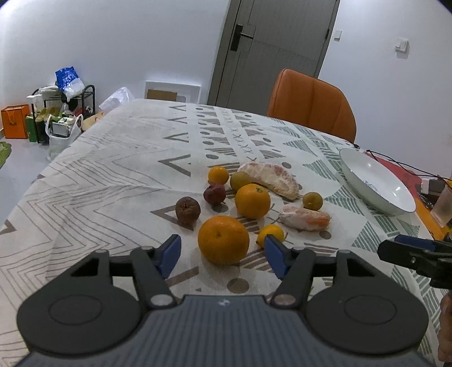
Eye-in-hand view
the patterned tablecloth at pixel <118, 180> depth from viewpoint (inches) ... 8.9
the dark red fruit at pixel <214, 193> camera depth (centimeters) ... 22.6
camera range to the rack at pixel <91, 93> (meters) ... 1.365
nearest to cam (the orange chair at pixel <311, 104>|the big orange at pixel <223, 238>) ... big orange
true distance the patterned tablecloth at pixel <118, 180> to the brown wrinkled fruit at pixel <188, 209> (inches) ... 3.9
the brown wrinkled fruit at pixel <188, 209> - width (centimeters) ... 2.6
